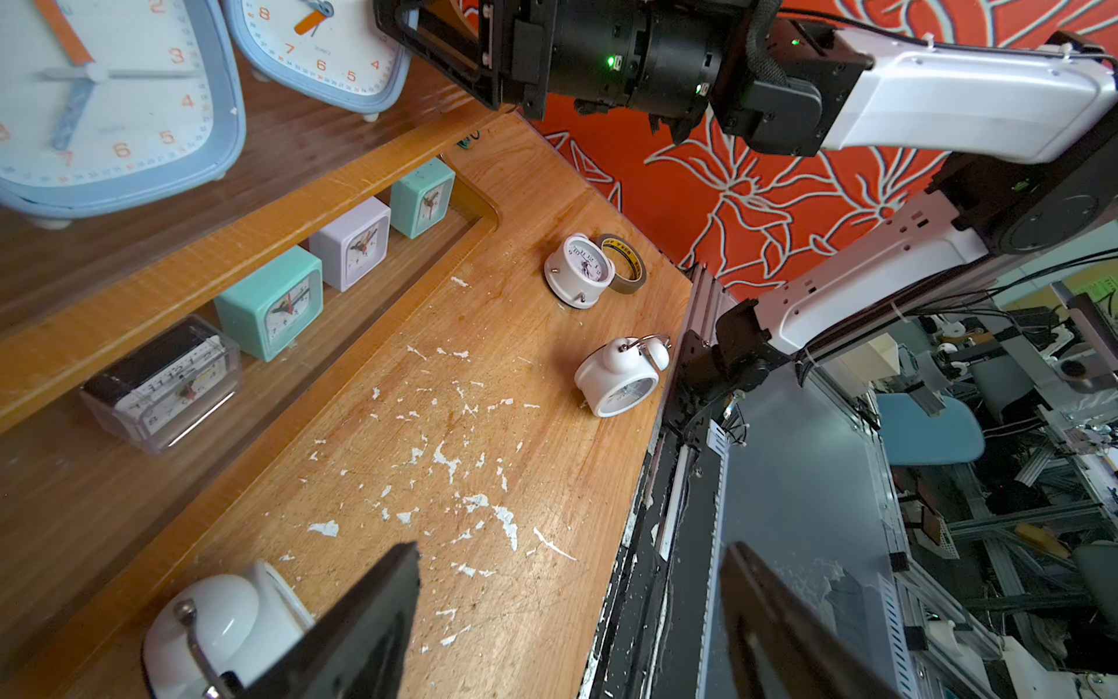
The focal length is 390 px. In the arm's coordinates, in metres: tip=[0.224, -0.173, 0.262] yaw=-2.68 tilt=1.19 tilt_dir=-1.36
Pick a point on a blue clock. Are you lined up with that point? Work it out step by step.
Blue clock: pixel (122, 105)
Spot straight below the gripper: (375, 624)
Offset right in the picture ≈ -0.164 m
Offset up in the picture ≈ 0.139 m
Picture right, in the arm's axes = (cos(yaw), sin(yaw)) = (cos(-2.68), sin(-2.68)) = (-0.895, -0.445)
Picture up, in the arm's axes = (-sin(yaw), cos(yaw)) = (0.445, -0.895)
Move = offset right × picture right + offset up × picture up = -0.164 × (-0.895, -0.445) + 0.139 × (0.445, -0.895) = (0.209, -0.051) m
Goal = tip + move = (0.224, -0.173) + (0.209, -0.051) = (0.433, -0.224) m
Distance to move = √(0.209² + (-0.051)²) = 0.215 m
Lined up (within 0.02 m)? 0.215 ≥ 0.02, so no
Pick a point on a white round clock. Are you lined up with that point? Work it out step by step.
White round clock: pixel (580, 270)
Spot straight below the gripper: (375, 624)
Offset right in the picture ≈ 0.148 m
Offset up in the picture ≈ 0.360 m
Picture right, in the arm's axes = (cos(yaw), sin(yaw)) = (cos(-2.68), sin(-2.68)) = (-0.895, -0.445)
Picture up, in the arm's axes = (-sin(yaw), cos(yaw)) = (0.445, -0.895)
Move = offset right × picture right + offset up × picture up = 0.148 × (-0.895, -0.445) + 0.360 × (0.445, -0.895) = (0.028, -0.388) m
Goal = tip + move = (0.224, -0.173) + (0.028, -0.388) = (0.252, -0.561) m
Distance to move = √(0.028² + (-0.388)²) = 0.389 m
Lined up (within 0.02 m)? 0.389 ≥ 0.02, so no
